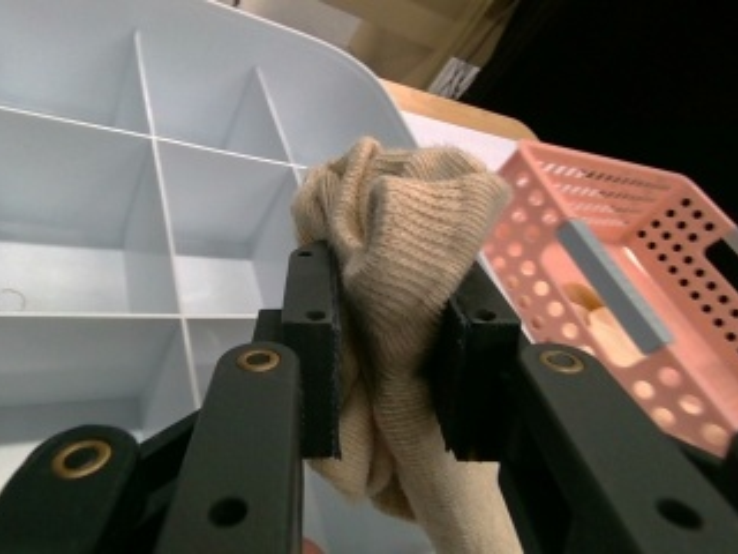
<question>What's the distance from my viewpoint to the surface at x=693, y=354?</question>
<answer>459 mm.</answer>
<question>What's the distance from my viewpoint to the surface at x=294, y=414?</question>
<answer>61 mm.</answer>
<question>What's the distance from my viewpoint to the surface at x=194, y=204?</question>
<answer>215 mm.</answer>
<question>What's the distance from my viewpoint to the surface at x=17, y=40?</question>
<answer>202 mm.</answer>
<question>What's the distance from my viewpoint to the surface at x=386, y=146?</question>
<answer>263 mm.</answer>
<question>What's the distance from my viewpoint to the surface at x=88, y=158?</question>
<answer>179 mm.</answer>
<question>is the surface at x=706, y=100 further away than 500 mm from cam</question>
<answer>Yes.</answer>
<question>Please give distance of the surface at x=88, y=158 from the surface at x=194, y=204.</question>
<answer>48 mm.</answer>
